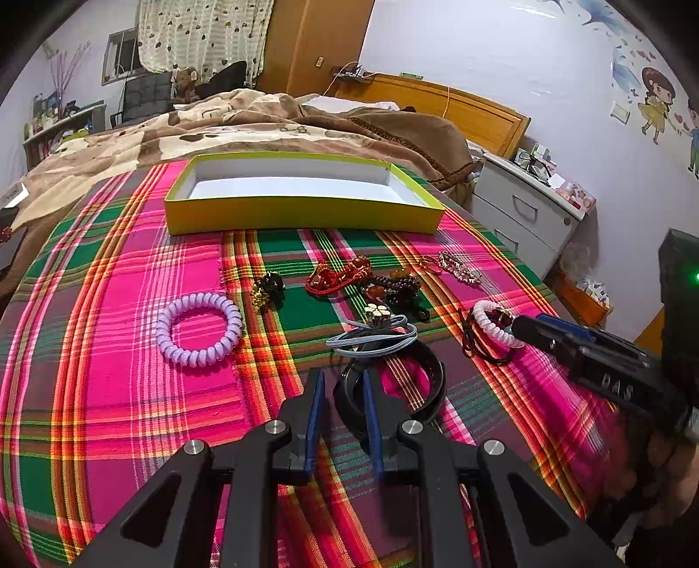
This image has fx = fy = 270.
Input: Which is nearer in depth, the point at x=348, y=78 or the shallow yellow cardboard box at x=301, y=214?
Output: I'd say the shallow yellow cardboard box at x=301, y=214.
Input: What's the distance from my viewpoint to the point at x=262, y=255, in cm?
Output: Close to 20.0 cm.
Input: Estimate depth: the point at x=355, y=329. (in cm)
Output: 15.3 cm, roughly.
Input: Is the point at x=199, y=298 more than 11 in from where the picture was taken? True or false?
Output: false
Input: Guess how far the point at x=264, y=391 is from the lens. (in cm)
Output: Somewhere near 12.6 cm.
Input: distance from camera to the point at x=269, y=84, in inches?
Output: I'd say 63.8 in.
